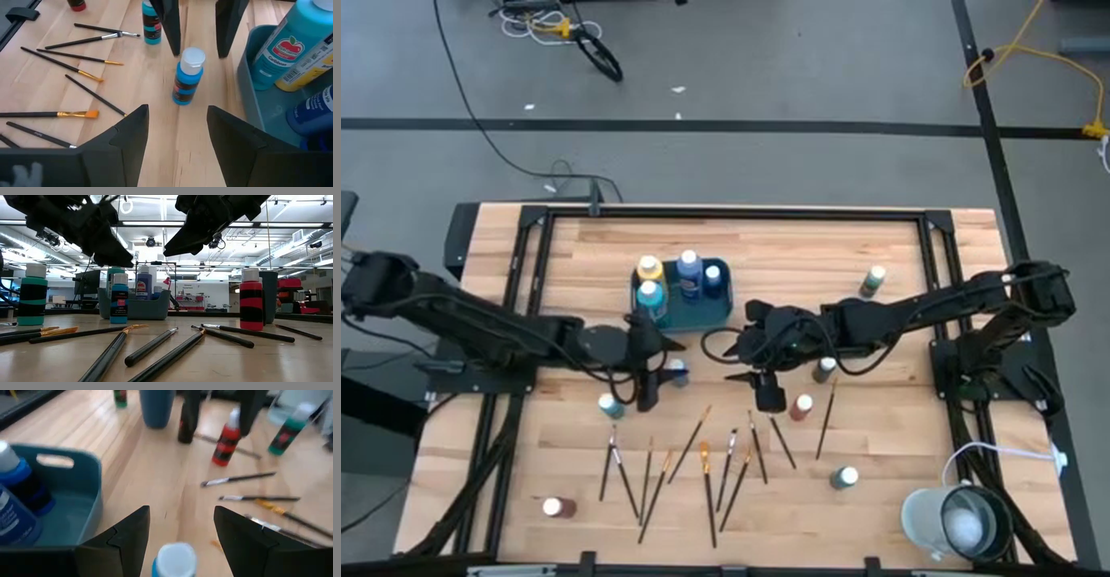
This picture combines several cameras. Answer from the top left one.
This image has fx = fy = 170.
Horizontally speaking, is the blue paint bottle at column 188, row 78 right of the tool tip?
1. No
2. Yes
2

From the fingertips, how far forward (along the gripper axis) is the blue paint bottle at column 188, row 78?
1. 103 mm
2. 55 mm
1

